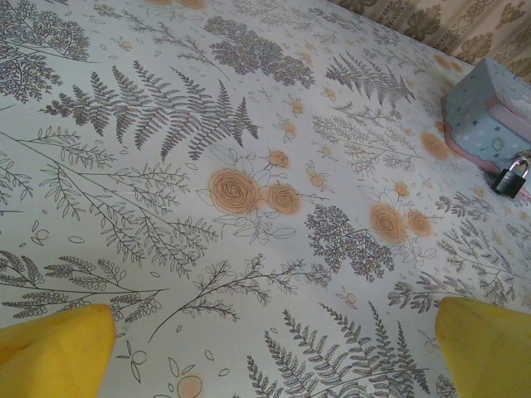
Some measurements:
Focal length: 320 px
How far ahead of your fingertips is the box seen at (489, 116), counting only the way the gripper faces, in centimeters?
31.2

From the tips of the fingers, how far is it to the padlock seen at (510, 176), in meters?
0.432

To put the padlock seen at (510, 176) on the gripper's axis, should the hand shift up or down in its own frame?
down

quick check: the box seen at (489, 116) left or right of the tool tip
right

